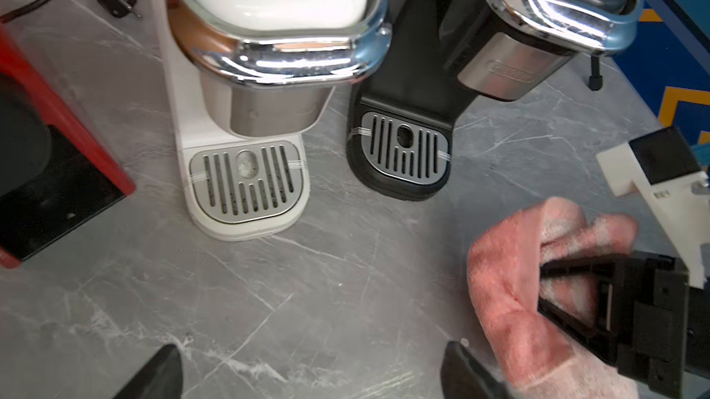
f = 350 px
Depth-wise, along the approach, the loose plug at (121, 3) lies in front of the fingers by 346 mm.
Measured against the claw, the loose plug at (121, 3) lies left.
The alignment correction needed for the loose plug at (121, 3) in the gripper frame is 207 mm left and 64 mm up.
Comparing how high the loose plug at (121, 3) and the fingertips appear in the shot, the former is higher.
